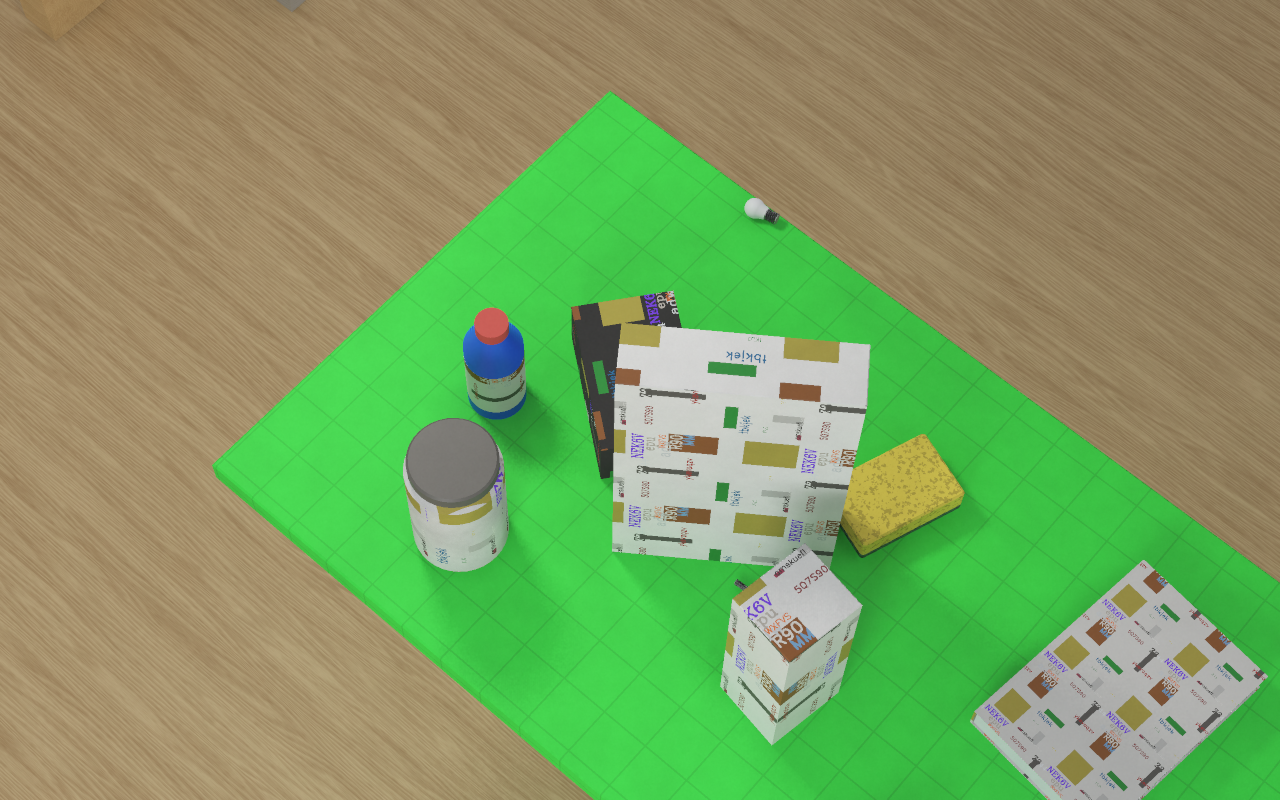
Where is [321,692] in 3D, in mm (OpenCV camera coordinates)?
(-385, 353, 2802)

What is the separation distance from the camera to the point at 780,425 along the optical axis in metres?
1.815

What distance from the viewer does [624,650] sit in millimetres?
2026

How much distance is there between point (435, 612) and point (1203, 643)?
2.194 feet

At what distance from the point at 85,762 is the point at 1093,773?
1320 mm

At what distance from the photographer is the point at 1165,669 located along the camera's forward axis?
199.7cm

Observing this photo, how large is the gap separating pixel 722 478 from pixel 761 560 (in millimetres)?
168

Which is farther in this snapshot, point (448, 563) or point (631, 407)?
point (448, 563)

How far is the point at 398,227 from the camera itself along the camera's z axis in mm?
3100

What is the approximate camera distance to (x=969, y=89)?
3.217 m

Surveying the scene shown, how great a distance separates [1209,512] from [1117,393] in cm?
19.6

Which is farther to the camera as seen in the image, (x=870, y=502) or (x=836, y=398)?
(x=870, y=502)

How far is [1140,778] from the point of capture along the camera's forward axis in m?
1.952

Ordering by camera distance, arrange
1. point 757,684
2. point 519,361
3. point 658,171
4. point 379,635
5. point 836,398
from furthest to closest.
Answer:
point 379,635
point 658,171
point 519,361
point 757,684
point 836,398

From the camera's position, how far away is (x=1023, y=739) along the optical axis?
196.6cm

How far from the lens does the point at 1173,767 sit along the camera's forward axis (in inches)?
78.15

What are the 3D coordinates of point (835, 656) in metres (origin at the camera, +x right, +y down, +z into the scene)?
(0.160, 0.210, 1.900)
